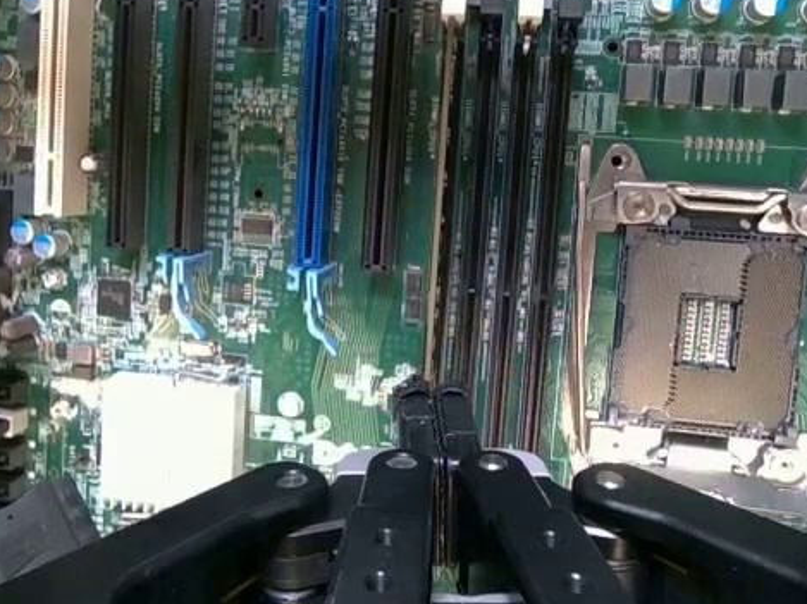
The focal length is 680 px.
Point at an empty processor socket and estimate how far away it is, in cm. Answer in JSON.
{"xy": [706, 331], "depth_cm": 19.4}
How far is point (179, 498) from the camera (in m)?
0.216
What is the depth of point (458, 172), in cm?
20.1
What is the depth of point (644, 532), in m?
0.095
